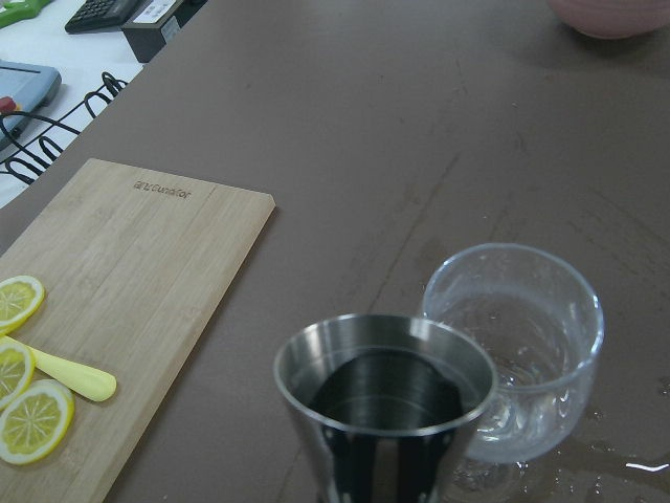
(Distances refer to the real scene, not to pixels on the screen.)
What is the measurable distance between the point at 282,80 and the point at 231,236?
262 mm

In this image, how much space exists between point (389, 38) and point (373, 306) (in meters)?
0.40

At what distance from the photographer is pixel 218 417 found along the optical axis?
0.37 meters

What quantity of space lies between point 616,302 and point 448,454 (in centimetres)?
29.4

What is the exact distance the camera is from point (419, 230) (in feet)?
1.48

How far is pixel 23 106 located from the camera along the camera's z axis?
0.81m

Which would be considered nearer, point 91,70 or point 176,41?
point 176,41

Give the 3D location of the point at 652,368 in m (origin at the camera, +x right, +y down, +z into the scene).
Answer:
(0.227, 0.082, 0.347)

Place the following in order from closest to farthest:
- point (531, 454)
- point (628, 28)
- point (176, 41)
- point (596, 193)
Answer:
point (531, 454), point (596, 193), point (628, 28), point (176, 41)

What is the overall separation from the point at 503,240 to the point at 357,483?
0.32 m

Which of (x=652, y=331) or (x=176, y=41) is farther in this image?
(x=176, y=41)

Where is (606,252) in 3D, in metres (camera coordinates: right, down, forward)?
(0.227, -0.002, 0.408)

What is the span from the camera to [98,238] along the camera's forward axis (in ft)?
1.57

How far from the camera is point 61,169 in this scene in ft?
1.88

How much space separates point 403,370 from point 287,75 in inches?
20.61

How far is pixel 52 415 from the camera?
36.5cm

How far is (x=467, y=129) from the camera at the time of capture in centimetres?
51.9

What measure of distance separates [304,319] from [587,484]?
9.18 inches

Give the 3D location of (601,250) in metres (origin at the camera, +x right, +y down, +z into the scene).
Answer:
(0.224, -0.003, 0.409)

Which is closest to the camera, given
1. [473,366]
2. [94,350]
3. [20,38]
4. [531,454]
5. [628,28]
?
[473,366]

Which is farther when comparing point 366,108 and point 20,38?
point 20,38

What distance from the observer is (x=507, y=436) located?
19.4cm

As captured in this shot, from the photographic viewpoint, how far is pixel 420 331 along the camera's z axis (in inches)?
7.36
